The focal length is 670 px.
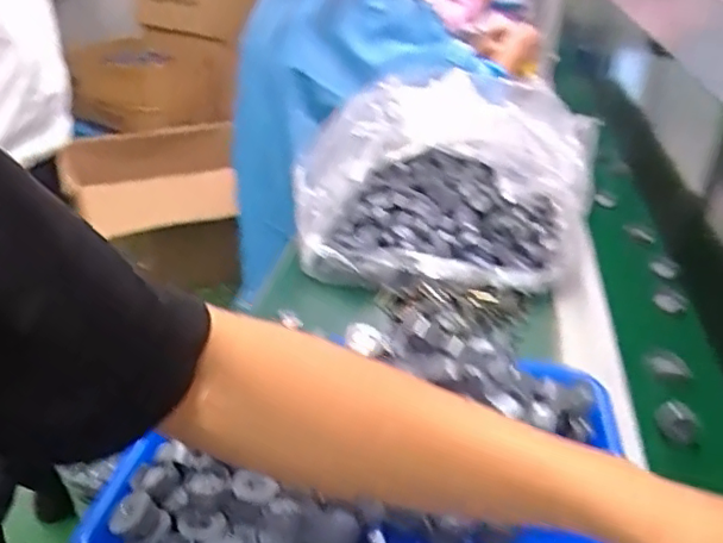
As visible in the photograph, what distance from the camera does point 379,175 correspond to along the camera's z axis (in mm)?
826

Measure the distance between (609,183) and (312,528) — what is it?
2.367ft

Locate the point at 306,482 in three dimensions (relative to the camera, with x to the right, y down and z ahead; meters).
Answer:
(-0.029, 0.111, 0.352)

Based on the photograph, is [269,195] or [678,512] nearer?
[678,512]

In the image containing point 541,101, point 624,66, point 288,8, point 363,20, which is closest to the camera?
point 541,101

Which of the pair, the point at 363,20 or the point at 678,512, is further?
the point at 363,20

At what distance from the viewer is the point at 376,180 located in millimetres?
823

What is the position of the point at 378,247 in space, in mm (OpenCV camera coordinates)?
(18, -25, 690)

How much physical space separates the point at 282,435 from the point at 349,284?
351 millimetres

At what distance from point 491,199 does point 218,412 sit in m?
0.50

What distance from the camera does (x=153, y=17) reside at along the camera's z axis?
8.052 feet

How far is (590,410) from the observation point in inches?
18.85

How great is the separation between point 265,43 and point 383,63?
0.34 metres

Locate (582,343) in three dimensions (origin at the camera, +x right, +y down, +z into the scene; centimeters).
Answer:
(22.5, 7.3, 68.4)

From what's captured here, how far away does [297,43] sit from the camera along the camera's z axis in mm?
1170

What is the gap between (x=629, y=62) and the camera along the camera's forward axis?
2.00m

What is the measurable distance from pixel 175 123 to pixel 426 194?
1.85 m

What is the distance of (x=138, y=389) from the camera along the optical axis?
32.1 cm

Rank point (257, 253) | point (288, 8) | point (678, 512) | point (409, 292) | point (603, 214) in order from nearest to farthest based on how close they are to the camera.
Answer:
point (678, 512)
point (409, 292)
point (603, 214)
point (288, 8)
point (257, 253)

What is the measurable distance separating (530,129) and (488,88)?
10.2 cm

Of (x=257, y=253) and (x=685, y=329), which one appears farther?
(x=257, y=253)

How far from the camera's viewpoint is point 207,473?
1.424 feet

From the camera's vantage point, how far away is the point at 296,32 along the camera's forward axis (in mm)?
1175
